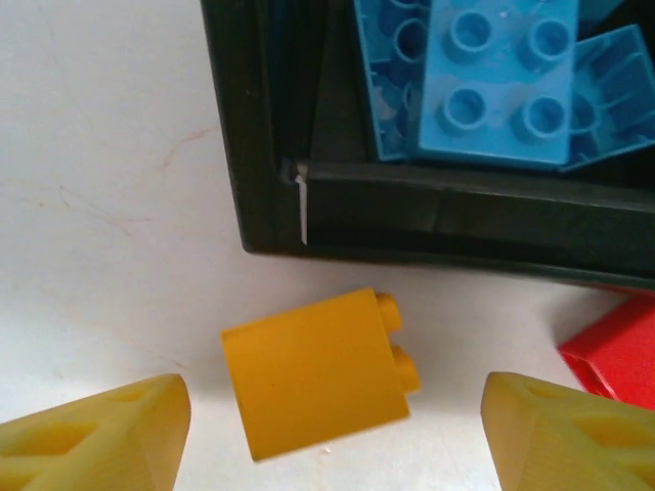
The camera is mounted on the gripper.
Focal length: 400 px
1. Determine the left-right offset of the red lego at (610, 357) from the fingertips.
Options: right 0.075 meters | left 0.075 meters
right 0.075 meters
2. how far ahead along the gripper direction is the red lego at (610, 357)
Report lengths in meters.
0.015 meters
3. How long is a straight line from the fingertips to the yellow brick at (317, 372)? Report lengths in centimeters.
0.6 centimeters
